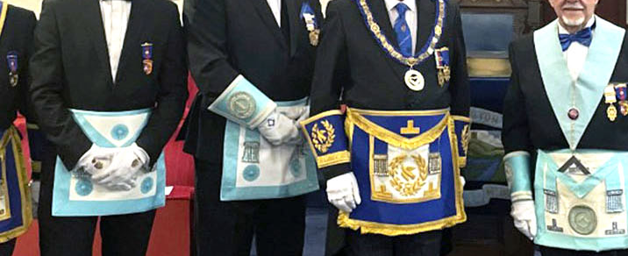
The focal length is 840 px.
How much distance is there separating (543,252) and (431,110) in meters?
0.52

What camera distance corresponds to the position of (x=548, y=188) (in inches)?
92.4

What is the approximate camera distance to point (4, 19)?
8.51 feet

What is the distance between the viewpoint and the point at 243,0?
2660mm

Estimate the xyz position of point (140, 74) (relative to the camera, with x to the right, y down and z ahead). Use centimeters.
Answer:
(-52, -16, 259)

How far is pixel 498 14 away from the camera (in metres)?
5.29

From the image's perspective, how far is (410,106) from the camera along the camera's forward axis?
2413mm

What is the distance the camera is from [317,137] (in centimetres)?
242

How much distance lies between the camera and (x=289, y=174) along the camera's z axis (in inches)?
105

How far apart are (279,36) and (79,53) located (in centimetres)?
59

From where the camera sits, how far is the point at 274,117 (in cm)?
259

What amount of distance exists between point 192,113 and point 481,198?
1170mm

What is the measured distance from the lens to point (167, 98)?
8.67 ft

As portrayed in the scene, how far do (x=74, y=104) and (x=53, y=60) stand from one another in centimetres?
14

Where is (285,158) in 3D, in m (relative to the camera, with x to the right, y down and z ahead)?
(-0.09, 0.09, 2.64)

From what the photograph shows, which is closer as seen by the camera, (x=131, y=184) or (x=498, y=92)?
(x=131, y=184)

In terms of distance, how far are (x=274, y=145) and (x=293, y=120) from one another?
0.10 metres

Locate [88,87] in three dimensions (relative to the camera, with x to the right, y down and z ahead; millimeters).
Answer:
(-659, -122, 2561)

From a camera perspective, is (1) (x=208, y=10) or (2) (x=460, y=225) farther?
(2) (x=460, y=225)

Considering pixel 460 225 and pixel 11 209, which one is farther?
pixel 460 225

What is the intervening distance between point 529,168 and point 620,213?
0.97ft
